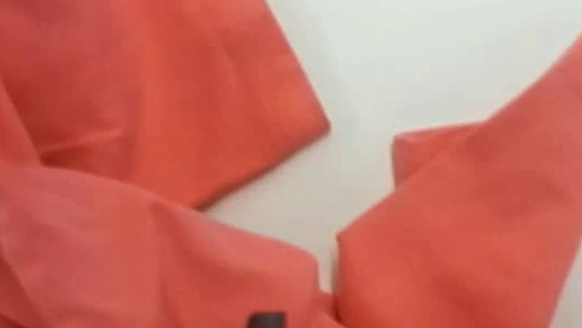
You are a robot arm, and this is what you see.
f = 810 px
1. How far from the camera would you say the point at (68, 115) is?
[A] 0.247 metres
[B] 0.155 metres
[A]
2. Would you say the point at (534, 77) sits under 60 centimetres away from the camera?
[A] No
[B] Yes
[B]
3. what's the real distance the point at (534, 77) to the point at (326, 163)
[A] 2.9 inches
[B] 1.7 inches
[A]
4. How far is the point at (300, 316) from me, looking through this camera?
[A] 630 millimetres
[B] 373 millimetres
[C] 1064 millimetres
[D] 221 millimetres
[D]
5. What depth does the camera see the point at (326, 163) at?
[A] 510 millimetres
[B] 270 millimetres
[B]
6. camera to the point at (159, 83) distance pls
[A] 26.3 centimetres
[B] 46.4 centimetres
[A]
